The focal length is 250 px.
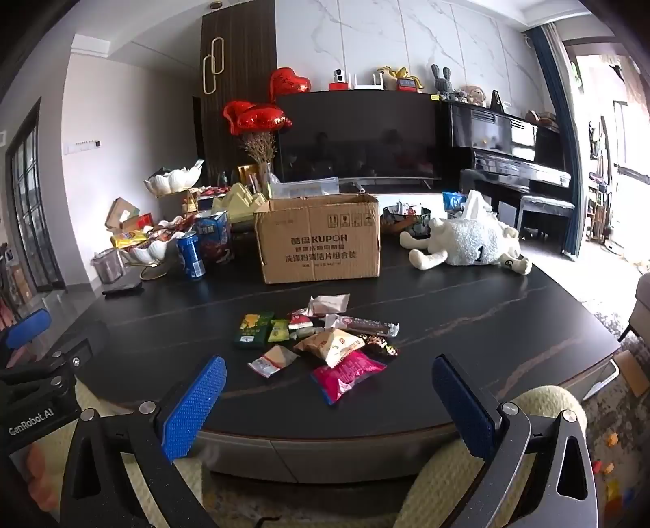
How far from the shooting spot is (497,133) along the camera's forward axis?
1.395 m

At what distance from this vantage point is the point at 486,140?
1.441 metres

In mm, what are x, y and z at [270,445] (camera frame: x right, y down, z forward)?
(-64, 182, 227)

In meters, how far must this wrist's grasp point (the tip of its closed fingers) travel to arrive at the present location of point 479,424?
0.084

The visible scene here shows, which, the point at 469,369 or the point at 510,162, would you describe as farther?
the point at 510,162

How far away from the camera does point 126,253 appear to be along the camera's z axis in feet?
1.627

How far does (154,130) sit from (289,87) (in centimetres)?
212.3

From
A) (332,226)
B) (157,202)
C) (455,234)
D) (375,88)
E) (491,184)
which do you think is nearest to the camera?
(332,226)

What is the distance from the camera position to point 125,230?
1755mm

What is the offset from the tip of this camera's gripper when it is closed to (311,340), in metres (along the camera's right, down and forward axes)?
(-0.022, 0.039, 0.179)

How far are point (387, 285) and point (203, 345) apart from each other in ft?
1.145

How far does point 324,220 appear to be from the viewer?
17.30 inches

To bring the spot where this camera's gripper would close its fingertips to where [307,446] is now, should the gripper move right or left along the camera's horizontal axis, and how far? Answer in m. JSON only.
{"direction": "left", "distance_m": 0.023}

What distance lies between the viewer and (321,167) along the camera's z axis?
1.730m

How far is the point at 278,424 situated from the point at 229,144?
2052 millimetres

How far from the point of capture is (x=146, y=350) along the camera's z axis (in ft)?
1.101

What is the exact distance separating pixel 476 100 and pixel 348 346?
222.7 centimetres

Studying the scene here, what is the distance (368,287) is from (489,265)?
32.1 cm

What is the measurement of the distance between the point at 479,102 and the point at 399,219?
1.789 m

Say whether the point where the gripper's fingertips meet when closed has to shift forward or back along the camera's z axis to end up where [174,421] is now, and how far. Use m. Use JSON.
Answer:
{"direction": "back", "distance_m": 0.068}

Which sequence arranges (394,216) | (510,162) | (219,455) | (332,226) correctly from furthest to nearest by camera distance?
(510,162) > (394,216) > (332,226) > (219,455)

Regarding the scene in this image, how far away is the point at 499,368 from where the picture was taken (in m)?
0.262

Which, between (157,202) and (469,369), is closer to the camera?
(469,369)

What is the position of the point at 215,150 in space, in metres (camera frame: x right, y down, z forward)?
(-0.930, -1.064, 1.708)

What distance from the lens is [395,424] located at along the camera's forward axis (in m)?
0.225

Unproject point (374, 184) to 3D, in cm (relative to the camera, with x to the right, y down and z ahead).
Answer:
(34.7, -73.2, 179.5)
